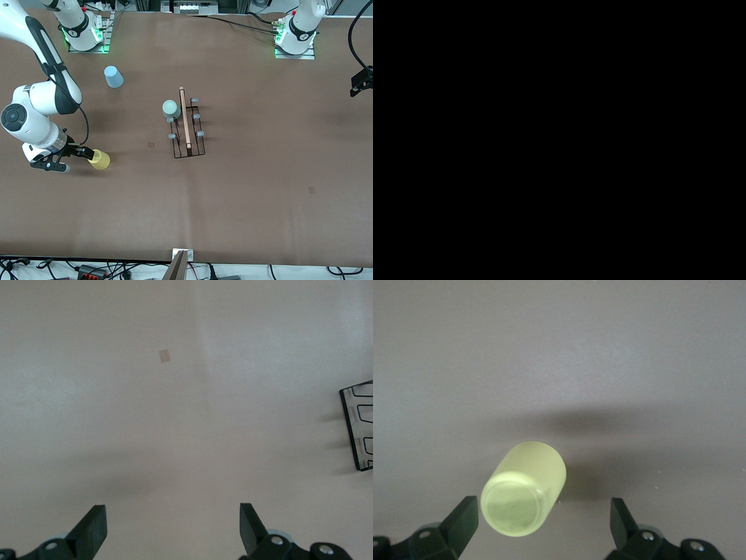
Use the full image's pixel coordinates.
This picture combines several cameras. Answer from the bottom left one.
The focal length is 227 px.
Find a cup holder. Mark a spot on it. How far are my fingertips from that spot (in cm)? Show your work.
Where the fingertips would meet: pixel (173, 508), depth ≈ 16.4 cm
Cup holder: pixel (357, 426), depth ≈ 59.0 cm
Forward = object depth − fingertip depth = 59.0 − 16.4 = 42.6 cm
Right of the fingertips ≈ 45.6 cm
Down from the fingertips ≈ -5.3 cm
Total distance = √(forward² + right² + down²) = √(42.6² + 45.6² + (-5.3)²) = 62.6 cm
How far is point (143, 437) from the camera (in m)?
0.583
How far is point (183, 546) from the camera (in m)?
0.614
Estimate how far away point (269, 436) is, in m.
0.589
